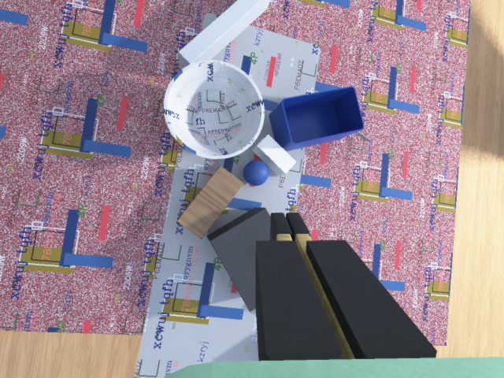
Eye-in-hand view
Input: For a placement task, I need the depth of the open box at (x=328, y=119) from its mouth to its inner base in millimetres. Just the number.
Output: 66
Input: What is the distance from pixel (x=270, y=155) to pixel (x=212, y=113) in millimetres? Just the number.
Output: 114
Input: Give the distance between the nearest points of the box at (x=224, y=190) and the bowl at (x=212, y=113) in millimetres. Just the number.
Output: 21
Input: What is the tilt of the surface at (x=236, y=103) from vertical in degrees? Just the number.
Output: 31
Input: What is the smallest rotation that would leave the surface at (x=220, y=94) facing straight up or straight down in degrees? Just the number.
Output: 59
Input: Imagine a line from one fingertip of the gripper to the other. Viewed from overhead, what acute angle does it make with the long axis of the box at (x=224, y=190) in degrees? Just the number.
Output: 53
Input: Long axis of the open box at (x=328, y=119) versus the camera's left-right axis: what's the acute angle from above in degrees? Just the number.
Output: 14
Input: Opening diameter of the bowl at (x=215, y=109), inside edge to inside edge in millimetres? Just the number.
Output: 127
